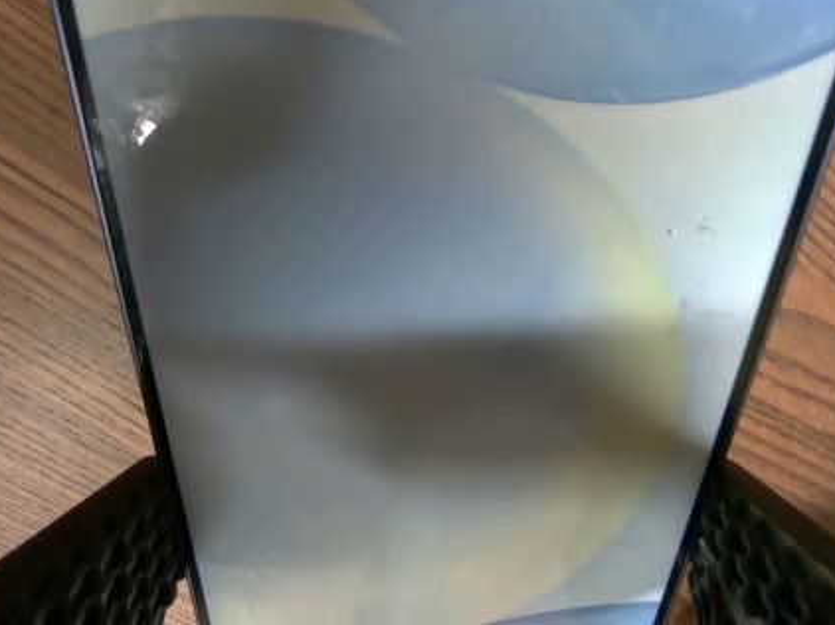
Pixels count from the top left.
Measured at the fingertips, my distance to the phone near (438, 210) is 4.9 centimeters.
